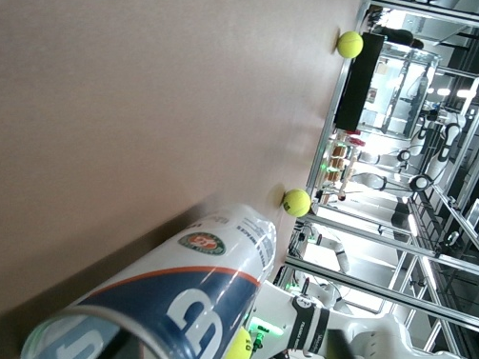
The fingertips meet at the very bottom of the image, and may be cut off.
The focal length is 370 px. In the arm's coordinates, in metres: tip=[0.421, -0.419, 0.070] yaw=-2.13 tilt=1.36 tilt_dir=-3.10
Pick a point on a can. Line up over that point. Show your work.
Can: at (184, 298)
Where the gripper would land: (204, 343)
Offset right in the picture ≈ 0.014 m, ignoring height (the point only appears left of the landing spot because of the viewpoint)
Offset up in the picture ≈ 0.008 m
Picture right, in the arm's axes = (cos(yaw), sin(yaw)) = (cos(-2.13), sin(-2.13)) = (-0.531, -0.848)
Picture up, in the arm's axes = (-sin(yaw), cos(yaw)) = (0.848, -0.531)
Move = offset right * picture right + offset up * picture up = 0.014 * (-0.531, -0.848) + 0.008 * (0.848, -0.531) = (-0.001, -0.016) m
Target = tip + move = (0.421, -0.419) + (-0.001, -0.016) = (0.420, -0.435) m
Distance to move = sqrt((-0.001)^2 + (-0.016)^2) = 0.016 m
Lined up to begin with (within 0.02 m)? 0.016 < 0.02, so yes
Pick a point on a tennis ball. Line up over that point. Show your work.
Tennis ball: at (239, 353)
Where the gripper would land: (204, 343)
Offset right in the picture ≈ 0.053 m
Offset up in the picture ≈ -0.343 m
Picture right, in the arm's axes = (cos(yaw), sin(yaw)) = (cos(-2.13), sin(-2.13)) = (-0.531, -0.848)
Picture up, in the arm's axes = (-sin(yaw), cos(yaw)) = (0.848, -0.531)
Move = offset right * picture right + offset up * picture up = 0.053 * (-0.531, -0.848) + (-0.343) * (0.848, -0.531) = (-0.319, 0.137) m
Target = tip + move = (0.421, -0.419) + (-0.319, 0.137) = (0.102, -0.282) m
Distance to move = sqrt((-0.319)^2 + 0.137^2) = 0.347 m
Lined up to begin with (within 0.02 m)? 0.347 >= 0.02, so no
